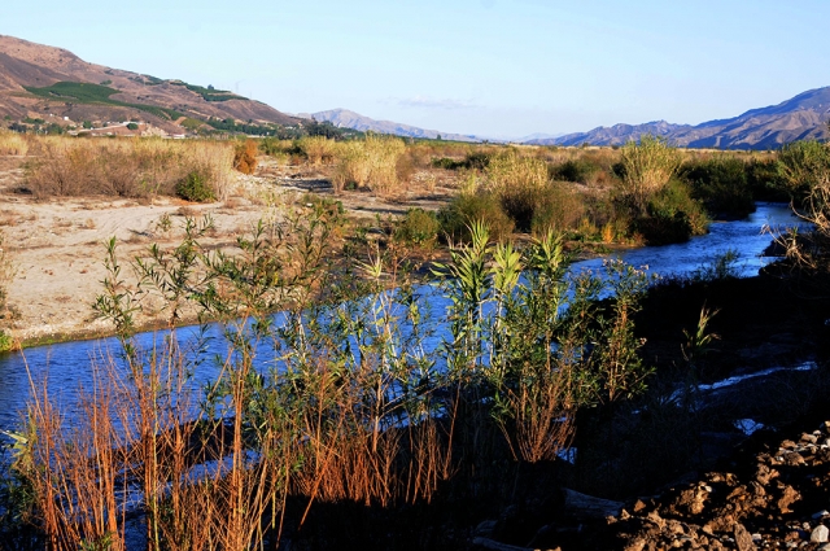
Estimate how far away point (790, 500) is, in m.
3.527
